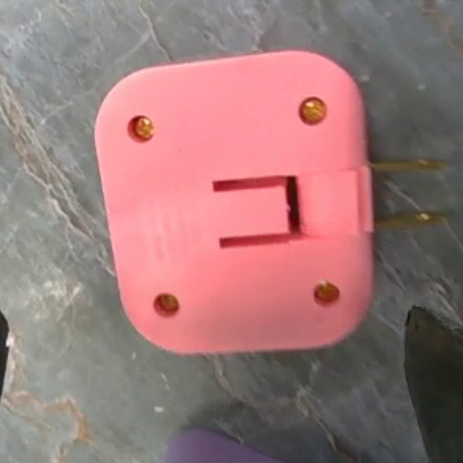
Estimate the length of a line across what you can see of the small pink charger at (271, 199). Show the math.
Real span ≈ 6.4 cm
Edge pixels: (254, 56), (289, 348)
Apparent span = sqrt((289 - 254)^2 + (348 - 56)^2) = 294 px
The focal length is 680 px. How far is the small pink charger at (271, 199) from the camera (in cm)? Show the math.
Depth = focal length * real span / apparent span = 680 * 6.4 / 294 = 14.8 cm
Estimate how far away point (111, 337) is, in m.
0.177
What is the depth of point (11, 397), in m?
0.187
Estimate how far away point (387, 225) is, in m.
0.157
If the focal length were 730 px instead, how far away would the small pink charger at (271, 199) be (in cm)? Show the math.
Depth = focal length * real span / apparent span = 730 * 6.4 / 294 = 15.9 cm
